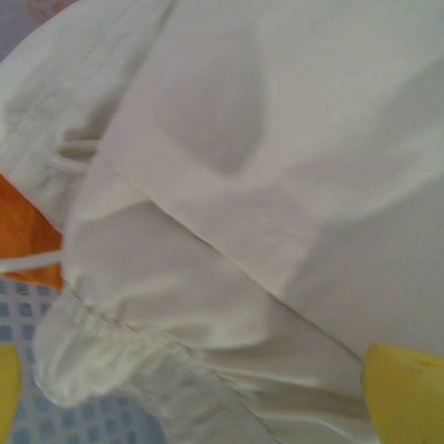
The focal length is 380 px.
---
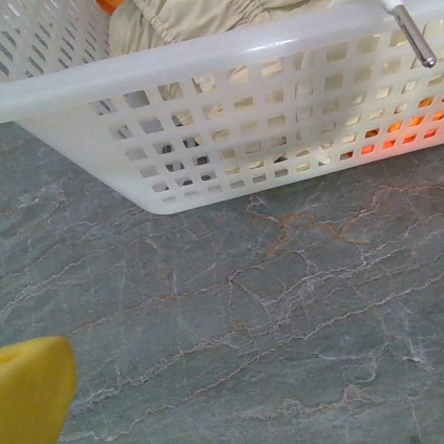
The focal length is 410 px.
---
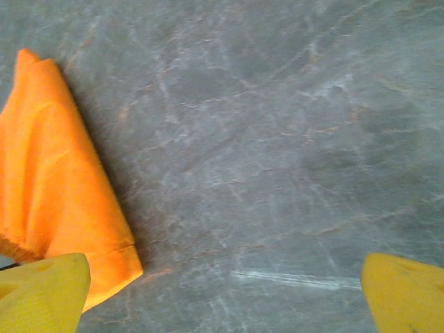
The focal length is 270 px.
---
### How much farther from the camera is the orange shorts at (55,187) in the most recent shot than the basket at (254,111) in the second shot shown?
142mm

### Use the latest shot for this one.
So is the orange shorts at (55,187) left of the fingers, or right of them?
left

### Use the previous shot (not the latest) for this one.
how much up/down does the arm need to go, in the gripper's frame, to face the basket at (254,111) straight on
up by 38mm

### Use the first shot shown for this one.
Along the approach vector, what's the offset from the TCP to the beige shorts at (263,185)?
51mm

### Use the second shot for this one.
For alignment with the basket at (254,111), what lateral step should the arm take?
left by 9mm

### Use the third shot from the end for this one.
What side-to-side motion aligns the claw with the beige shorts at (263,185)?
right by 24mm

